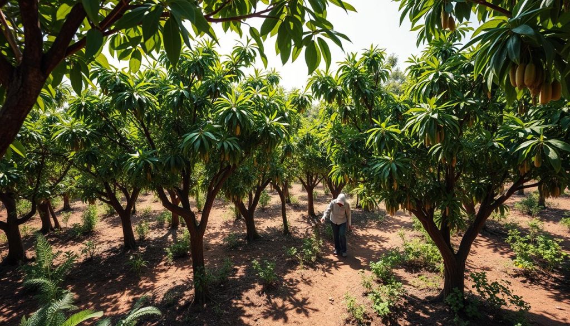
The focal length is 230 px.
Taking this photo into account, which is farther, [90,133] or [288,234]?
[288,234]

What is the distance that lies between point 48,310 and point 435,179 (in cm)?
591

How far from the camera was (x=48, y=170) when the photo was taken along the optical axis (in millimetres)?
6961

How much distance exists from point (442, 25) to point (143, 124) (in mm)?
4444

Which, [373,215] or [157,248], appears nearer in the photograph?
[157,248]

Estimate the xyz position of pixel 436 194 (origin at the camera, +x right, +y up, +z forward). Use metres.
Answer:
(2.36, -0.49, 3.54)

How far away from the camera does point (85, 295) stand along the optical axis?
5.34m

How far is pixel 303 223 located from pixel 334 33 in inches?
386

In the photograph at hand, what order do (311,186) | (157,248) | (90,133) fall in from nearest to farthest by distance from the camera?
(90,133)
(157,248)
(311,186)

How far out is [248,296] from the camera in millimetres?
4805

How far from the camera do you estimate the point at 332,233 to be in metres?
8.22

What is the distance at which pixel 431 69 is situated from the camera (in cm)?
321

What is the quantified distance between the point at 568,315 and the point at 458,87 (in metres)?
4.43

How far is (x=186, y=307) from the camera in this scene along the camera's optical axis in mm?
4418

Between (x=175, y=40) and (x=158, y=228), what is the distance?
1113cm

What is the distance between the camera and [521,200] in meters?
11.3

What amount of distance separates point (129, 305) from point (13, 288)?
3563 millimetres

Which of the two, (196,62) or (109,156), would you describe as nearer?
(196,62)

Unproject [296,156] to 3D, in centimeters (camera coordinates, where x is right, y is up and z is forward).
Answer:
(44, 24, 880)

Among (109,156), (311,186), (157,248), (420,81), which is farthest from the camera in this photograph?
(311,186)

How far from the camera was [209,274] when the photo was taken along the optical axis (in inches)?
182

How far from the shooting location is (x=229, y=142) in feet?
10.7

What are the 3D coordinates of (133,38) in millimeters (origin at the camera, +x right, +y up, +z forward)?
(-613, 506, 917)
